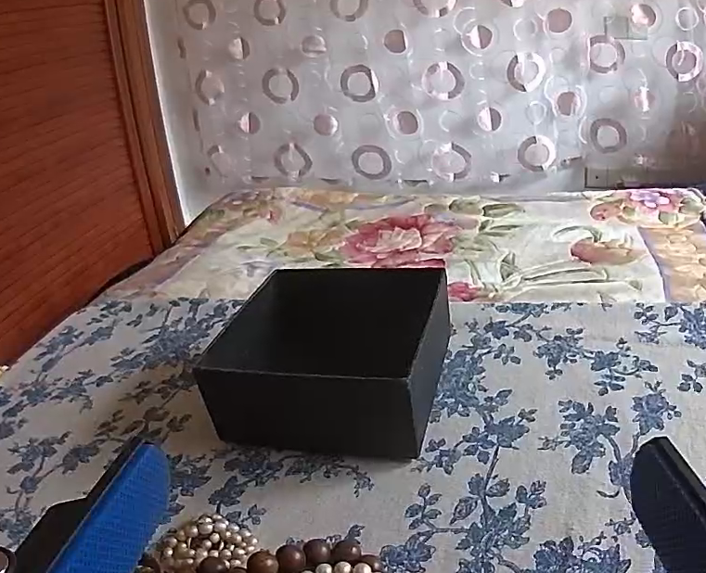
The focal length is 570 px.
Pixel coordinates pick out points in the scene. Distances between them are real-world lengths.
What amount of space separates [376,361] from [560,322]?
0.138 m

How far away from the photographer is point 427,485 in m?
0.285

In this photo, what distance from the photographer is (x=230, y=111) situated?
230.5 centimetres

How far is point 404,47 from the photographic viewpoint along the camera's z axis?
2.029 m

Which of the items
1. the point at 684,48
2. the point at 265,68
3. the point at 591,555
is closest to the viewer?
the point at 591,555

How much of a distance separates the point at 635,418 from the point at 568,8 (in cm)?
196.9

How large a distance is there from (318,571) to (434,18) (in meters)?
2.086

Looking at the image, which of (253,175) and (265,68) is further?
(253,175)

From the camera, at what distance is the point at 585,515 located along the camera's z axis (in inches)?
9.63

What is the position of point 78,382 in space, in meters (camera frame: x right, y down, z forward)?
(-0.227, 0.078, 0.428)

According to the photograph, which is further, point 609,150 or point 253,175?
point 253,175

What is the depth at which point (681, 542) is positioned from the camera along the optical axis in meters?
0.078

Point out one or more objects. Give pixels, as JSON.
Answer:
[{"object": "black box", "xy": [328, 366]}]

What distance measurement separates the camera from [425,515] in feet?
0.877

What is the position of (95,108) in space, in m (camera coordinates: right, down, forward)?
(-0.634, -0.430, 1.245)

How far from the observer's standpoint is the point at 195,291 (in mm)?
1130

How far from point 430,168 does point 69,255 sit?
1.469m

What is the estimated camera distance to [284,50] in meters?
2.139
